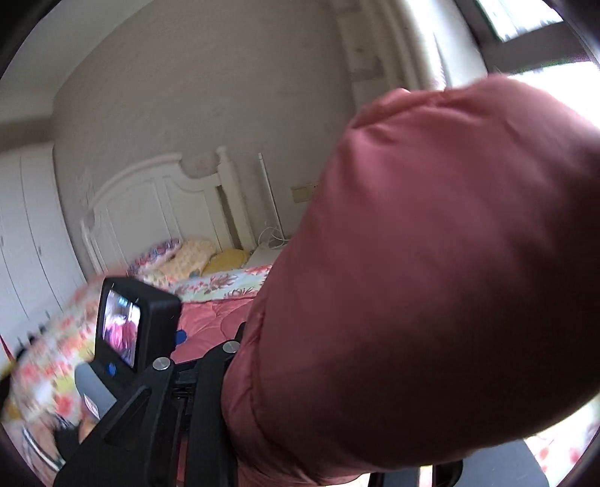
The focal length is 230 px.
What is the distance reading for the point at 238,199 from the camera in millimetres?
1118

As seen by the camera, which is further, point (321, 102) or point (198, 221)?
point (198, 221)

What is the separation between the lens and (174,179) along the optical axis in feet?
3.619

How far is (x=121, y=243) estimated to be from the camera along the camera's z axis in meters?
1.270

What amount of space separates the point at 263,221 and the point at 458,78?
1.084m

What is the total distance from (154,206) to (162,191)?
11.6 centimetres

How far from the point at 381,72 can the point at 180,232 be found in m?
1.281

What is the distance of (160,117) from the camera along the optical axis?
100.7 centimetres

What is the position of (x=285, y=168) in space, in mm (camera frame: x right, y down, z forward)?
(-82, -393, 1096)

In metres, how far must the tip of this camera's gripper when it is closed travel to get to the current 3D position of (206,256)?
1.104

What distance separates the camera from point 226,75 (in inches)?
36.27

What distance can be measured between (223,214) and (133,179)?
0.677 m

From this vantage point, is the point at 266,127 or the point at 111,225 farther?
the point at 111,225

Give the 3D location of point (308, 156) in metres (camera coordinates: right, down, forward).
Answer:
(0.035, -0.447, 1.069)

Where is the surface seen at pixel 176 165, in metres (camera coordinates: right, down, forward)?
(-0.686, -0.449, 1.075)

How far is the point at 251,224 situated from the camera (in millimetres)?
1201

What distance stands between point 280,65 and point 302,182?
0.645 metres

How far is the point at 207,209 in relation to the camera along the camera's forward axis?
1155 mm

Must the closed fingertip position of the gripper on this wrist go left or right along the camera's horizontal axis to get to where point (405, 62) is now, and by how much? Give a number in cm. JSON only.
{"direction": "right", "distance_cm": 28.7}

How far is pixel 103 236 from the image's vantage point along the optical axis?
4.149 ft

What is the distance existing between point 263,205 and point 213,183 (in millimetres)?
292

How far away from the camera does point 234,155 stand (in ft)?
3.547

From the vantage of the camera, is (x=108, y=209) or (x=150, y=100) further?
(x=108, y=209)

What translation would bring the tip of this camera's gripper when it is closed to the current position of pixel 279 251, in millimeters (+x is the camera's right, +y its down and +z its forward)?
(-102, -21, 926)
